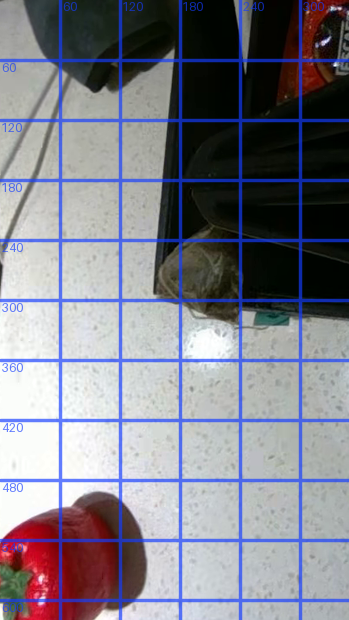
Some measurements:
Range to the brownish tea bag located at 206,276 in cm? 23.0 cm
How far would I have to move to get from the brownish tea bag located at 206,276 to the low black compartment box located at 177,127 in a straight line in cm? 7.5 cm
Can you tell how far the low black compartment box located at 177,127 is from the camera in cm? 25.1 cm
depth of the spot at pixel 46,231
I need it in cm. 45.9 cm
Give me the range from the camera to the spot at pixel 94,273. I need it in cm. 42.5 cm
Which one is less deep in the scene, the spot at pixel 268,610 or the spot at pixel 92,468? the spot at pixel 268,610
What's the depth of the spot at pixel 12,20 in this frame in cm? 48.2 cm
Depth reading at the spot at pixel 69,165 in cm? 44.0 cm
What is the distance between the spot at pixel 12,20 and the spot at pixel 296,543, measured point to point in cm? 47.1 cm
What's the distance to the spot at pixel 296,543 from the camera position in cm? 32.6 cm
